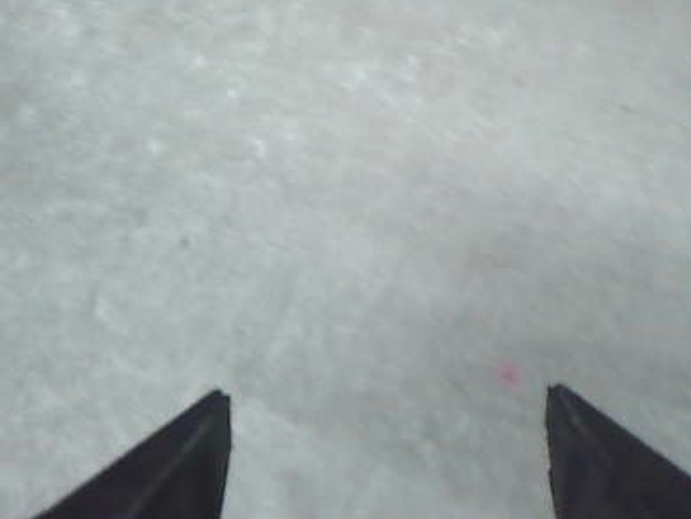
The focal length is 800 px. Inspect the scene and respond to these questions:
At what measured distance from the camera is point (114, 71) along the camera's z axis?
1.364 feet

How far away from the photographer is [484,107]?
0.386 m

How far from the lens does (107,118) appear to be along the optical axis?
0.405 metres

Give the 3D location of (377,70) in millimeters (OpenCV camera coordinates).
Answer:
(16, -96, 401)

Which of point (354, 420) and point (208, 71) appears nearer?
point (354, 420)

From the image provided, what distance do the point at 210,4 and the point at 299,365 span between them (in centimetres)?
20.6

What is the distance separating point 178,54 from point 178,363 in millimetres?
165

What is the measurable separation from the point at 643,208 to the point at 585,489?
0.923 ft

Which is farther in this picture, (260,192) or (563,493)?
(260,192)

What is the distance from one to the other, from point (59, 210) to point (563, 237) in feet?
0.770

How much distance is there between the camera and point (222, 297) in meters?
0.360

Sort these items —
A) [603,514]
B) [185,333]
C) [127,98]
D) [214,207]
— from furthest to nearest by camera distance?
1. [127,98]
2. [214,207]
3. [185,333]
4. [603,514]

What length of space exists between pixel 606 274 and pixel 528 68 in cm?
11.4

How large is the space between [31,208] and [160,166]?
0.206ft

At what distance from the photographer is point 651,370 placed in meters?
0.329

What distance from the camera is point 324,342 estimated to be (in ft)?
1.140

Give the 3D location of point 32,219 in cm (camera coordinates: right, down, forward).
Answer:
(-14.6, -1.9, 38.5)

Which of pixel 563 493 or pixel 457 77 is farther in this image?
pixel 457 77

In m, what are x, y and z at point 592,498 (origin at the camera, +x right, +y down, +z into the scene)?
(0.030, 0.029, 0.099)

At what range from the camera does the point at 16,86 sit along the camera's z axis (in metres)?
0.418

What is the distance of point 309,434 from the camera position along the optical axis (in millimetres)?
333

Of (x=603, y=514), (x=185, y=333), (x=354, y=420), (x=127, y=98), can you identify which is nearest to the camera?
(x=603, y=514)

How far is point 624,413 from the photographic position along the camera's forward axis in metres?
0.323
